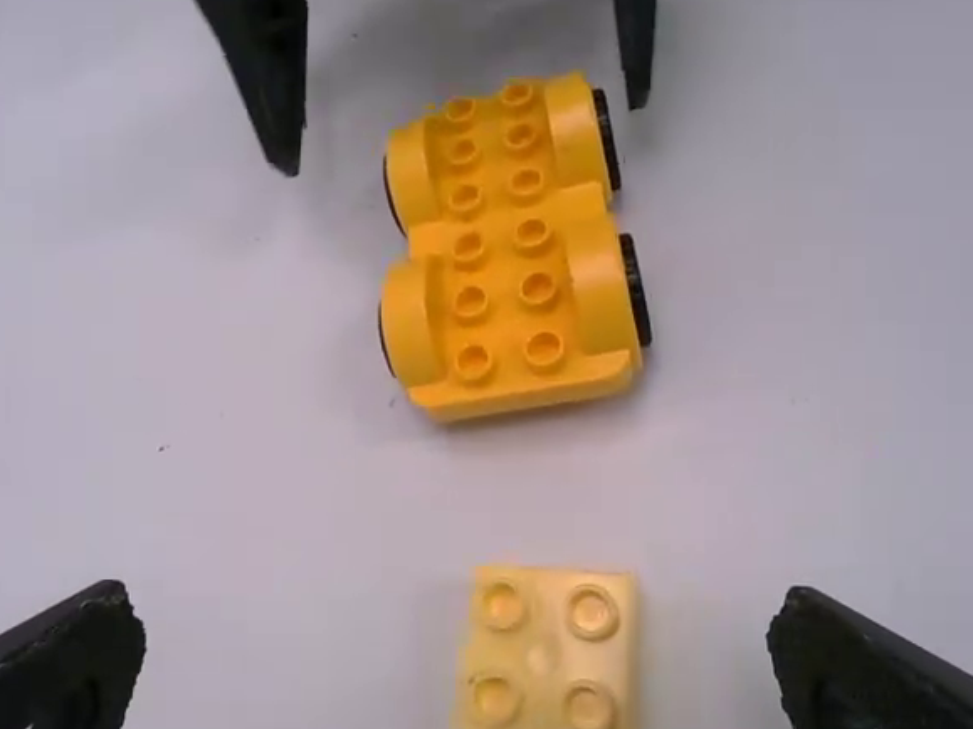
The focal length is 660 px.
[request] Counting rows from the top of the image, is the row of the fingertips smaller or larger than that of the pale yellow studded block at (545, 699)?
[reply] smaller
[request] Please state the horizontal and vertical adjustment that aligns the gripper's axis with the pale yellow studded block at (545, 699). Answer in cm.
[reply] 1.6 to the right, then 2.8 down
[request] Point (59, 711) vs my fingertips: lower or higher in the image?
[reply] lower
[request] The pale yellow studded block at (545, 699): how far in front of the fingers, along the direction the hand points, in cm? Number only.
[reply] 0.9
